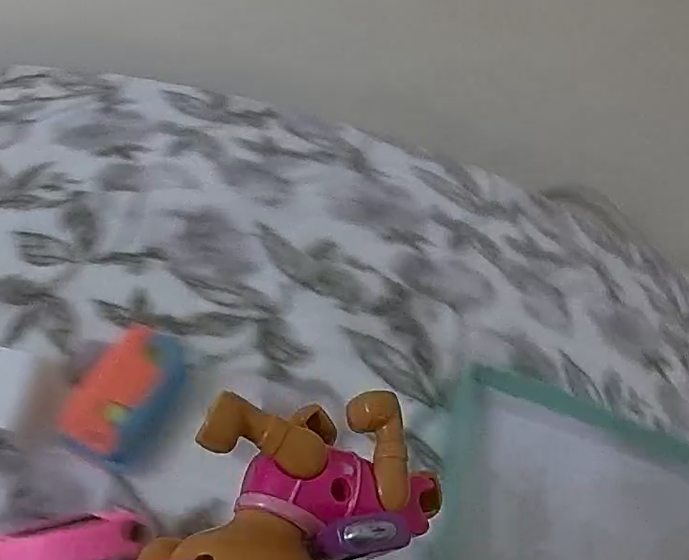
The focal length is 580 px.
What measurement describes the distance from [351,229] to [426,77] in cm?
18.5

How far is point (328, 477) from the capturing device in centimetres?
11.6

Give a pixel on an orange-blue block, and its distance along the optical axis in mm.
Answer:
(124, 399), 246 mm

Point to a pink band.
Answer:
[57,547]

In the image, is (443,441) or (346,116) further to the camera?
(346,116)

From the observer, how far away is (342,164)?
450 mm

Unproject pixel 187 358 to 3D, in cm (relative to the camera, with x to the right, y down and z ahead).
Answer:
(-8.1, 4.0, 29.2)

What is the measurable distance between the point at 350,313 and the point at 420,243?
0.308 ft

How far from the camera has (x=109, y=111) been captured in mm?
436

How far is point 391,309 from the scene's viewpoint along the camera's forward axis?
13.97 inches

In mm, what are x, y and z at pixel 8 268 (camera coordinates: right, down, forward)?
(-195, -15, 304)

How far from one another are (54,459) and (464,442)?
0.211m

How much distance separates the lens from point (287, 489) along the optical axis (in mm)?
112

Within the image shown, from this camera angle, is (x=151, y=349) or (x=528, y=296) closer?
(x=151, y=349)

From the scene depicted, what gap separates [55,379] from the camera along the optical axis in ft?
0.862

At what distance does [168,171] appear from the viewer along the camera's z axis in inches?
15.57

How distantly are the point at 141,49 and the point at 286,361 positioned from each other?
0.350 meters

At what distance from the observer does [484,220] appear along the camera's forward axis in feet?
1.481

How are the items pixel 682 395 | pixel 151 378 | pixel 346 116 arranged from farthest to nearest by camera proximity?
pixel 346 116, pixel 682 395, pixel 151 378
